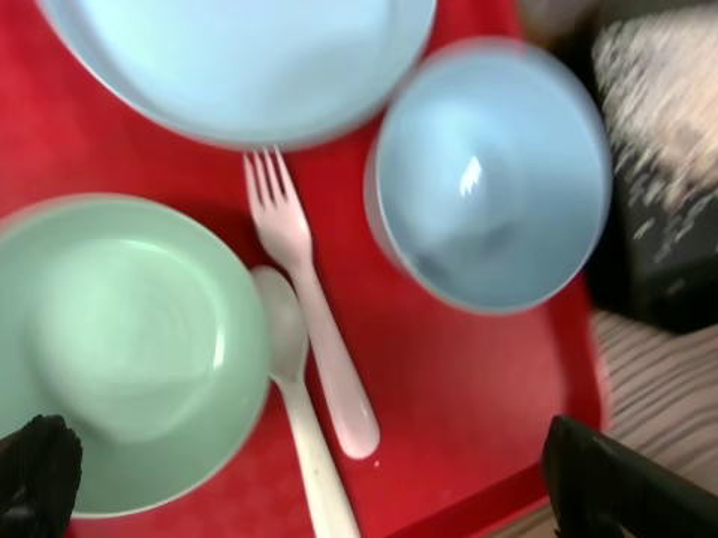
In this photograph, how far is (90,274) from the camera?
0.206 metres

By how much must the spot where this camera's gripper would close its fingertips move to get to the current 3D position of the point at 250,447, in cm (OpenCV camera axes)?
(-4.3, 5.4, 14.0)

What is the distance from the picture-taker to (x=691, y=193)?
325 mm

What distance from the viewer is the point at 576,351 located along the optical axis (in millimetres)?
289

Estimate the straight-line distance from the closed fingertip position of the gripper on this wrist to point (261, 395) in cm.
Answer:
10.3

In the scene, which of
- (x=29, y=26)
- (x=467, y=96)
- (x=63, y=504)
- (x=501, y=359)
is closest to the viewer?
(x=63, y=504)

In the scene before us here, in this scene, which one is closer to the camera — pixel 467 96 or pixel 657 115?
pixel 467 96

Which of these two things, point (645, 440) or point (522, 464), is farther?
point (645, 440)

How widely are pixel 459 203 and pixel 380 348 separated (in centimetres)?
8.9

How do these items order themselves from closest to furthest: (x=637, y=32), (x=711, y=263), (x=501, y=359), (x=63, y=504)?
1. (x=63, y=504)
2. (x=501, y=359)
3. (x=637, y=32)
4. (x=711, y=263)

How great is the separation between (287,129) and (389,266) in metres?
0.087

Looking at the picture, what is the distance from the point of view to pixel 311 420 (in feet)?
0.780

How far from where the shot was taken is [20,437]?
0.075 metres

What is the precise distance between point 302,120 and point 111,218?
3.93 inches

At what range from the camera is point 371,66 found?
244 millimetres

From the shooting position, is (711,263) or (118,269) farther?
(711,263)

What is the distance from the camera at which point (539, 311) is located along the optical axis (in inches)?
11.41

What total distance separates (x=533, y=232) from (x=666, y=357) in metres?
0.144

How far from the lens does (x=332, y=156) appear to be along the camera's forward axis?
0.246m

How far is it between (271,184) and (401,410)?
0.137 meters

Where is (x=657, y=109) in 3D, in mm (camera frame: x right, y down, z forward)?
(181, -98, 313)

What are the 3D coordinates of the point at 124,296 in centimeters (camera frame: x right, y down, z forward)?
(-10.7, 1.3, 21.2)

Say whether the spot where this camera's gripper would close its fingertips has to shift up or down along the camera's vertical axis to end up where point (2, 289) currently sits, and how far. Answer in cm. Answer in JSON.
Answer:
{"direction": "up", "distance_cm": 2.6}

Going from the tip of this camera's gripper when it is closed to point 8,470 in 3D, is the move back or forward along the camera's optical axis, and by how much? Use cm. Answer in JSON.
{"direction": "back", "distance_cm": 2.5}

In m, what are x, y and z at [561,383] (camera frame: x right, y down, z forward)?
(0.118, 0.067, 0.296)

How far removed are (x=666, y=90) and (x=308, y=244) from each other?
246 millimetres

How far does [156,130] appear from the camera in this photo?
0.216 metres
